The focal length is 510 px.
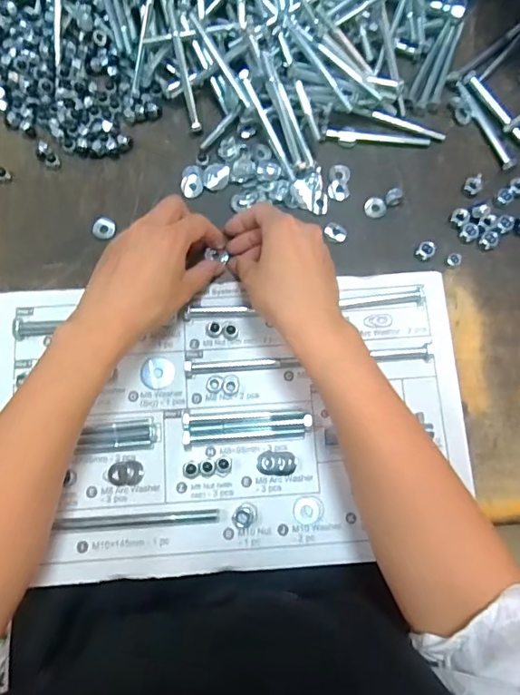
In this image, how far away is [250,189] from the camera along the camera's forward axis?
0.474 m

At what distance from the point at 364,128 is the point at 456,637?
1.403 feet

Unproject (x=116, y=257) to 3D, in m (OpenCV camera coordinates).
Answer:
(-0.107, -0.067, 0.378)

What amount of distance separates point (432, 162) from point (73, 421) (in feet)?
1.291

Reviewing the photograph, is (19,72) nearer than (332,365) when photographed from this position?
No

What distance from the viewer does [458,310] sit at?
0.458m

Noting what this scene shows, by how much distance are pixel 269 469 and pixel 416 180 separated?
0.300 meters

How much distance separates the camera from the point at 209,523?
41.0 cm

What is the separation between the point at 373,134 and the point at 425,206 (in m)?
0.087

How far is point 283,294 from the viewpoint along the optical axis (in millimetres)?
373

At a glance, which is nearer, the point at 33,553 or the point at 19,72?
the point at 33,553

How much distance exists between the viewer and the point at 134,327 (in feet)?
1.236

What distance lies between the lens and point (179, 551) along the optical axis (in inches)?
15.97

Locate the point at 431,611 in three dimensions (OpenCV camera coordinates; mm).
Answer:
(106, 164, 316)

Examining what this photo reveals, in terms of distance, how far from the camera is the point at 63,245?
46.5cm

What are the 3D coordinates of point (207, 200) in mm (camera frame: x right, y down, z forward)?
(-49, -137, 474)

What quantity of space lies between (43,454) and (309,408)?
0.208 meters

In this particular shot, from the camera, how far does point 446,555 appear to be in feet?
1.031

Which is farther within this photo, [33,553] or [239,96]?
[239,96]

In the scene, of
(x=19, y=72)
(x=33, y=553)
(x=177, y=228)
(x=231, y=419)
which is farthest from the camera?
(x=19, y=72)

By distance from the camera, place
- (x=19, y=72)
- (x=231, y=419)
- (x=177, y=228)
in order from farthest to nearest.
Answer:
(x=19, y=72)
(x=231, y=419)
(x=177, y=228)

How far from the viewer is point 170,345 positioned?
1.449ft

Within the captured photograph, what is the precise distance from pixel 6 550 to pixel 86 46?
1.469ft
